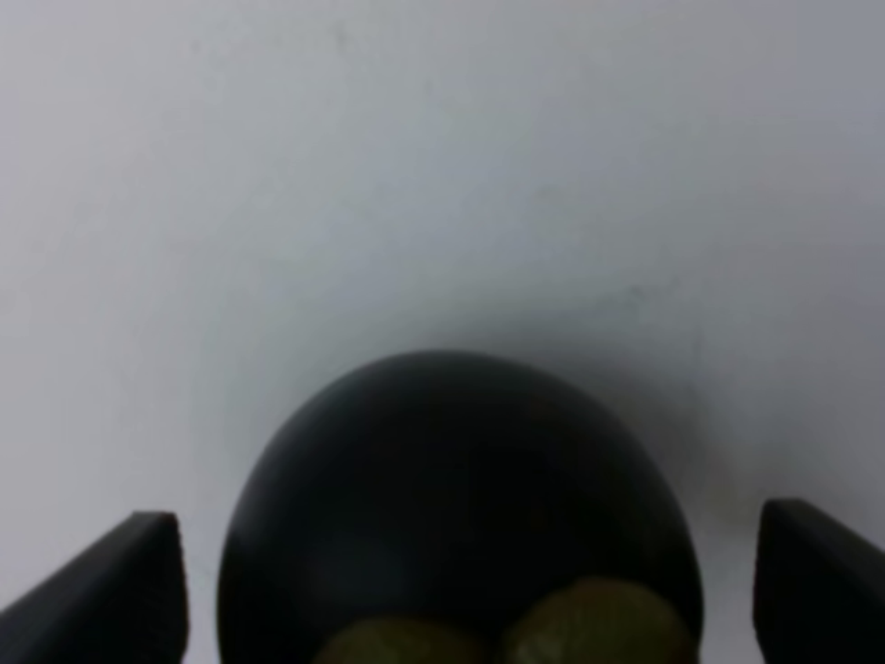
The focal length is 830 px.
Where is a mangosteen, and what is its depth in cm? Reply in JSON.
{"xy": [457, 483], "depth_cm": 9.2}
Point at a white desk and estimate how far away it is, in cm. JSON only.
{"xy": [415, 165], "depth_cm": 13.1}
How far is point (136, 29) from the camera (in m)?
0.133
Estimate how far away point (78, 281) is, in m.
0.143
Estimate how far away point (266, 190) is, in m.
0.135
